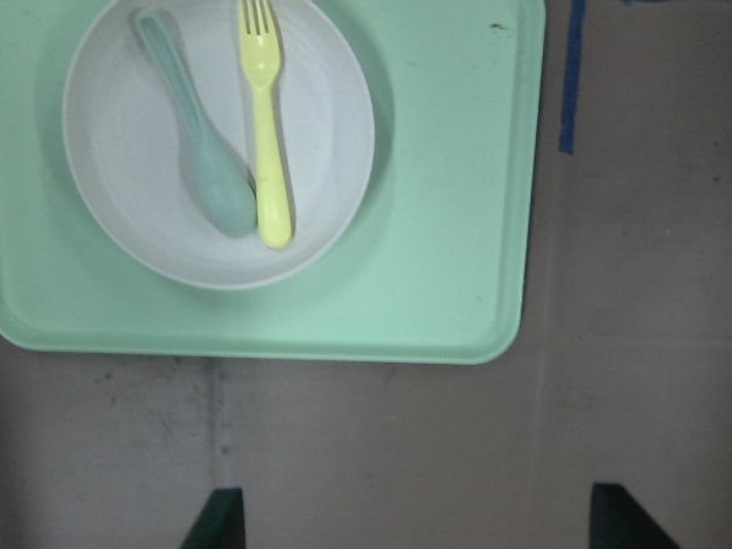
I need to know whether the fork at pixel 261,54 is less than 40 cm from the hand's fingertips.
yes

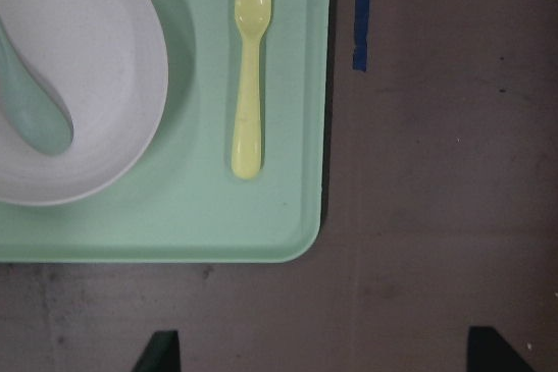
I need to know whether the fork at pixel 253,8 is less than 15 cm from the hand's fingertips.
no

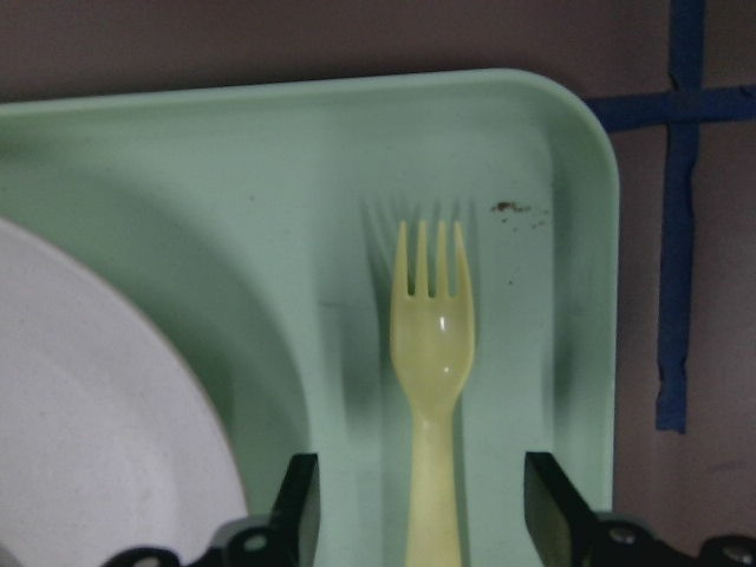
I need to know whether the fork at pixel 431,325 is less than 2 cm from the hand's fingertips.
no

